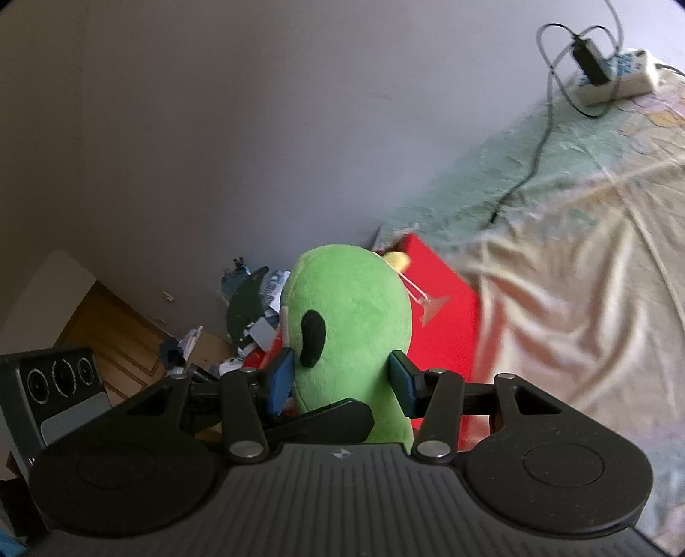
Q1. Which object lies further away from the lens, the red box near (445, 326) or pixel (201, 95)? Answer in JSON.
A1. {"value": "pixel (201, 95)"}

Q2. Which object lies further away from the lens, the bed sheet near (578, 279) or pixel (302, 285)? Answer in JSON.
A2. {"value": "bed sheet near (578, 279)"}

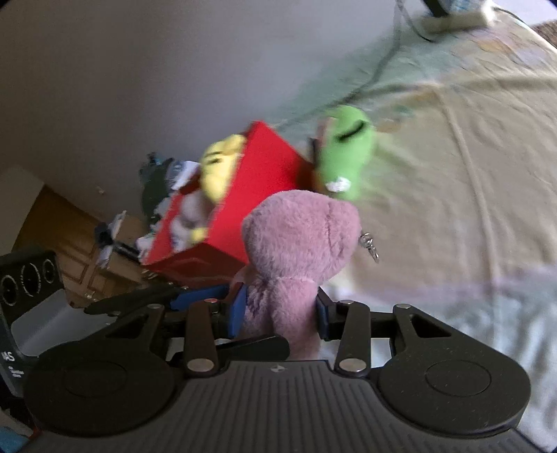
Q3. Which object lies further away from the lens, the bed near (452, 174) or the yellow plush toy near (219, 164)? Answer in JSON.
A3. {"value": "yellow plush toy"}

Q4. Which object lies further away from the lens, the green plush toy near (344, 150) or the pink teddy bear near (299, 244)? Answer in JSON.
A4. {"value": "green plush toy"}

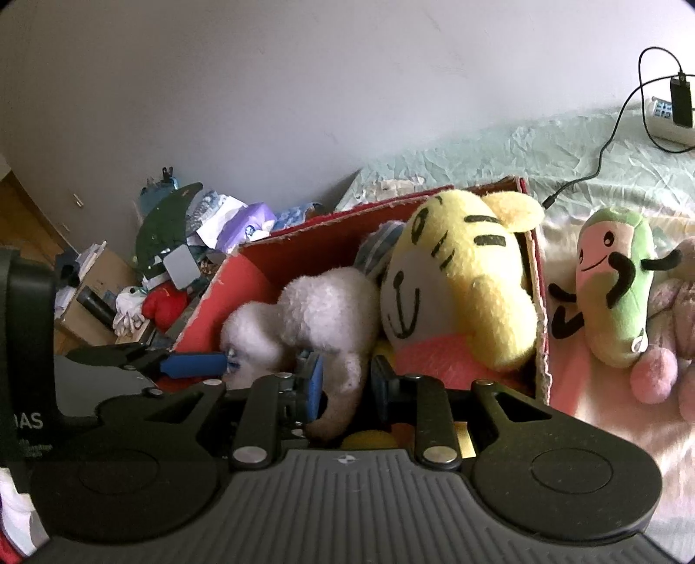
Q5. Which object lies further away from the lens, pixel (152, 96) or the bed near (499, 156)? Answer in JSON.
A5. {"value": "pixel (152, 96)"}

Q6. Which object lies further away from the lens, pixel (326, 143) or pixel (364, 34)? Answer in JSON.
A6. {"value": "pixel (326, 143)"}

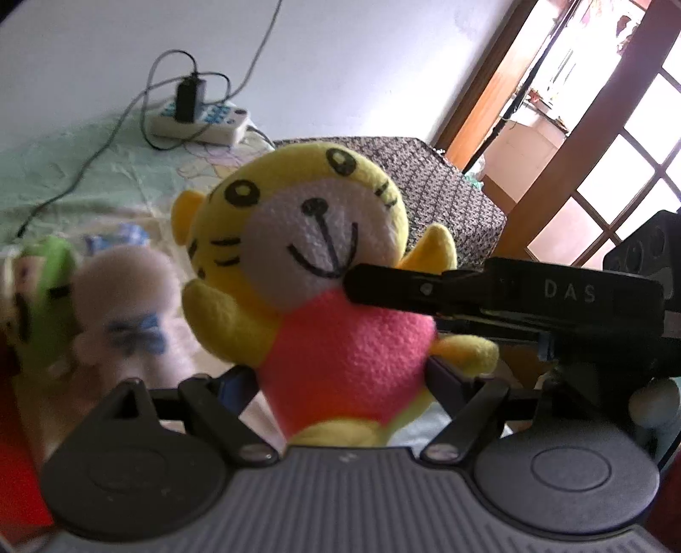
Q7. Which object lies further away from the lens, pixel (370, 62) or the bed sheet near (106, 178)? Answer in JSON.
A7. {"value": "pixel (370, 62)"}

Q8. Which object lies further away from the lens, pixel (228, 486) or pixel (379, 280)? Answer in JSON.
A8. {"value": "pixel (379, 280)"}

